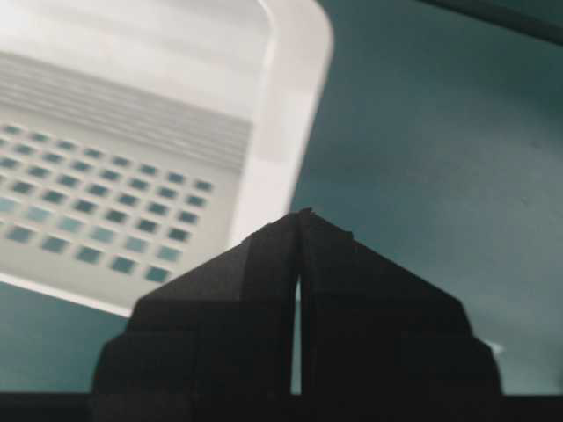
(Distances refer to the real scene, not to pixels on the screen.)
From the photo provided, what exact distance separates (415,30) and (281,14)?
0.132 meters

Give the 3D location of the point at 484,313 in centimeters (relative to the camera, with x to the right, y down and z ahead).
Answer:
(12.6, 5.8, 34.9)

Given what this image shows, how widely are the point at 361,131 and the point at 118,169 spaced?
0.131m

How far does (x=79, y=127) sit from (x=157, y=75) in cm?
5.6

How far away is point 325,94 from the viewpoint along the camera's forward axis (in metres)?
0.298

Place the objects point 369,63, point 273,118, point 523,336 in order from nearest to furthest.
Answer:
point 273,118
point 369,63
point 523,336

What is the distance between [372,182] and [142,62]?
0.139 m

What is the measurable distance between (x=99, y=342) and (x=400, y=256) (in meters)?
0.218

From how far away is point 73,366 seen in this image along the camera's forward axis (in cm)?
41.6

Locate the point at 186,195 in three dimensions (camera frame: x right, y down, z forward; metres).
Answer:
(-0.048, -0.012, 0.300)

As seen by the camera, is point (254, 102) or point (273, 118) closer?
point (273, 118)

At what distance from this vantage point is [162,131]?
1.043ft

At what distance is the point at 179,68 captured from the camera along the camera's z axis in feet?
0.985

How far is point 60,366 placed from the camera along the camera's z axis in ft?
1.372

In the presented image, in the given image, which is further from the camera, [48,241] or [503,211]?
[503,211]

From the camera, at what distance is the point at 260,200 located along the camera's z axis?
0.655 ft

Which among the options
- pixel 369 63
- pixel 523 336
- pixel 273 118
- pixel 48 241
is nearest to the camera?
pixel 273 118

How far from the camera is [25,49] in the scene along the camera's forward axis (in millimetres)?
306

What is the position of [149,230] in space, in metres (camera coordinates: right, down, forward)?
(-0.061, 0.006, 0.270)

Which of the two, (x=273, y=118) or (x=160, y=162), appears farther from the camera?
(x=160, y=162)

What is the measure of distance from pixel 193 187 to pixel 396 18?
13.4 centimetres

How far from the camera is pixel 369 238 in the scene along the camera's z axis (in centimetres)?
33.5

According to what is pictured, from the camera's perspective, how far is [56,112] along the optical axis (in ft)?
1.052
